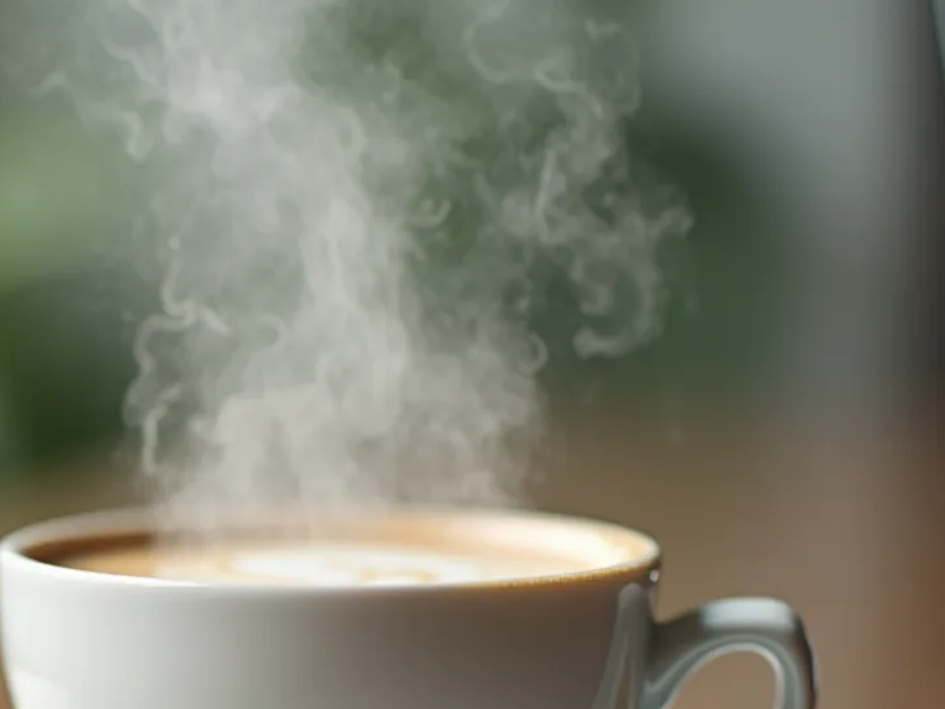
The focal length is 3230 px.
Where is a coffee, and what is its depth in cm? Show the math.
Pixel: (371, 554)
Endpoints: (39, 558), (651, 549)
Size in pixels = √((651 − 39)² + (558 − 549)²) = 612 px
Actual size ≈ 9.2 cm
Distance from the camera = focal length × actual size ÷ size in pixels = 3230 × 9.2 ÷ 612 = 48.6 cm
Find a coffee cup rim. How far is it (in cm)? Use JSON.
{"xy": [149, 525], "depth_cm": 49.0}
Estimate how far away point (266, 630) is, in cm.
42.0
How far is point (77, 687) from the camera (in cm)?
44.1
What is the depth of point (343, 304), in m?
0.538
